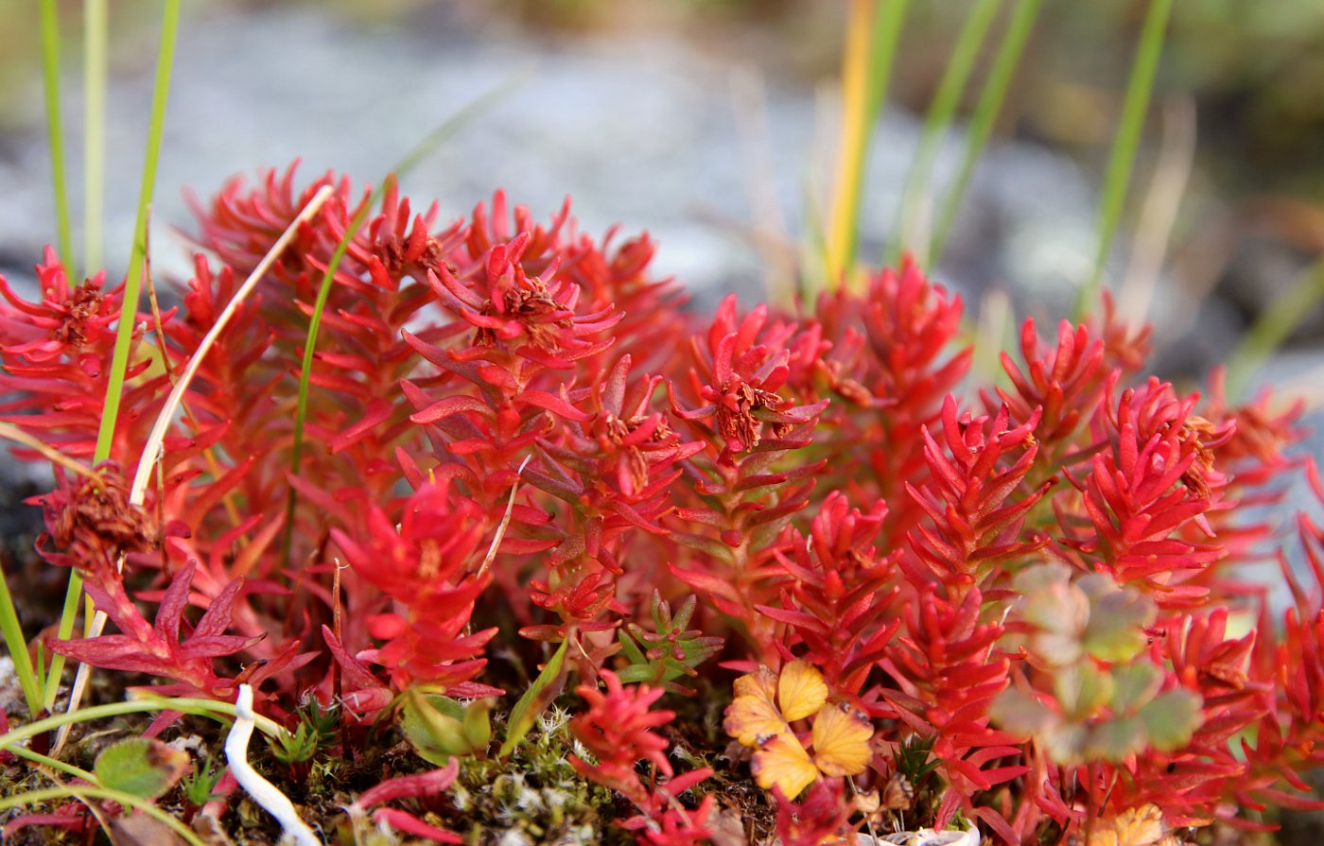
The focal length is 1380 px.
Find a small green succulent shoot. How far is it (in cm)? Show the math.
Position in the image: (1092, 673)
Opposite edges: (1035, 567), (1135, 752)
Size in pixels = √((1135 - 1035)² + (752 - 567)²) = 210 px
True size ≈ 2.3 cm
Distance from the camera = focal length × true size / size in pixels = 1380 × 2.3 / 210 = 15.1 cm
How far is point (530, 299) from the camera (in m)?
0.164
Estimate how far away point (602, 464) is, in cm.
16.8
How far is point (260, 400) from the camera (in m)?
0.196
